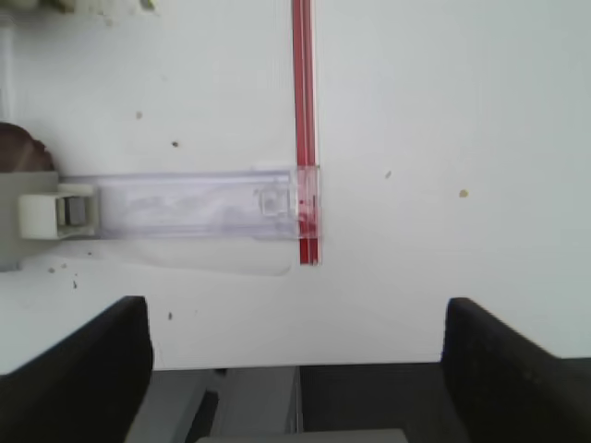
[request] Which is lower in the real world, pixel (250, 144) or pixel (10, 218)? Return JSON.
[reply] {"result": "pixel (250, 144)"}
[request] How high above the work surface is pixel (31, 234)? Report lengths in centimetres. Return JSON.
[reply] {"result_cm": 4.6}
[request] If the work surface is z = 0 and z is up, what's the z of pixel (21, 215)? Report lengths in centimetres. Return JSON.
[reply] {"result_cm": 4.8}
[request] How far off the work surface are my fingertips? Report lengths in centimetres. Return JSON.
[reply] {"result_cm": 12.9}
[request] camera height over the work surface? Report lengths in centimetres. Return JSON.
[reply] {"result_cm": 24.5}
